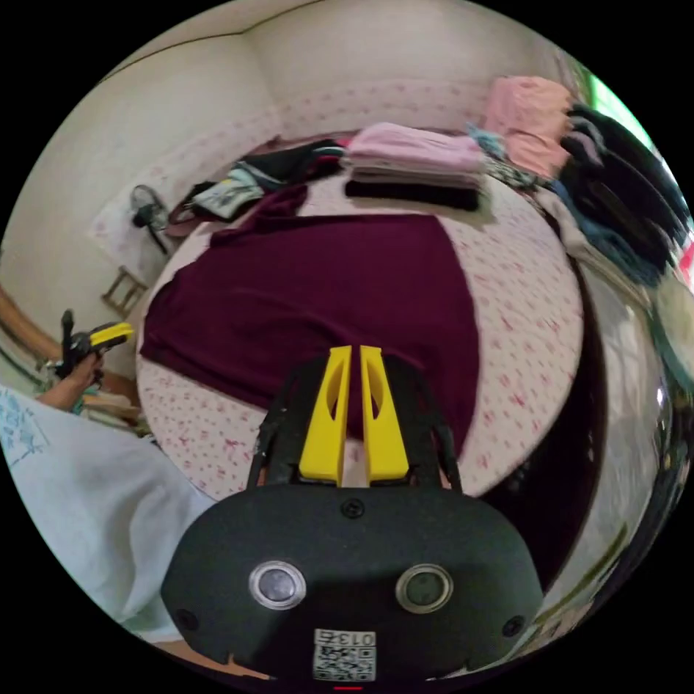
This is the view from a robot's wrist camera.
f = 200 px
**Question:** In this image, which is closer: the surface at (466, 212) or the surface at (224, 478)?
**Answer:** the surface at (224, 478)

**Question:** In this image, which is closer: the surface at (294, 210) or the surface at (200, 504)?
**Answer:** the surface at (200, 504)

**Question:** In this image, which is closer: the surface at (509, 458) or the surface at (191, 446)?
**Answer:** the surface at (509, 458)

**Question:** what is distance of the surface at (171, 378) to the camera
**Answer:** 0.366 m

